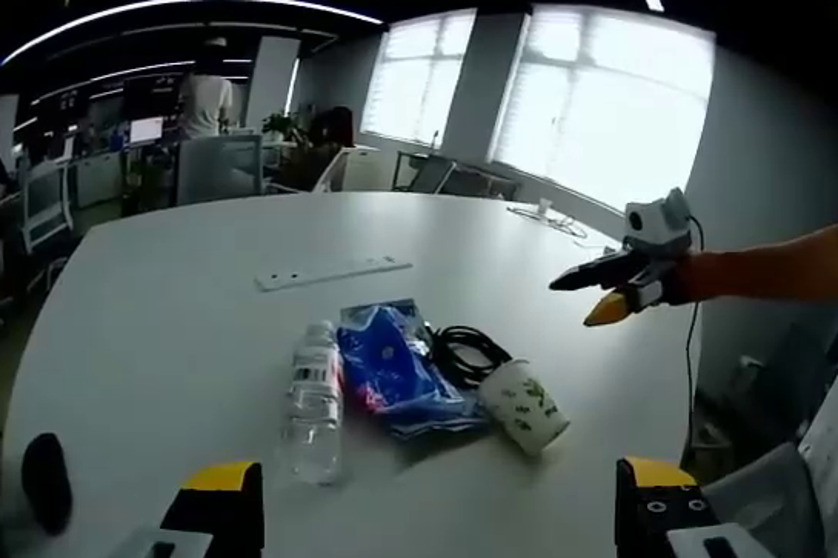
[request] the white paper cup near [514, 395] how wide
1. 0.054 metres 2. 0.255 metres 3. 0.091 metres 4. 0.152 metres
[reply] 1
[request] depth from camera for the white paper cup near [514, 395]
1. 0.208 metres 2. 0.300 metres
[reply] 2
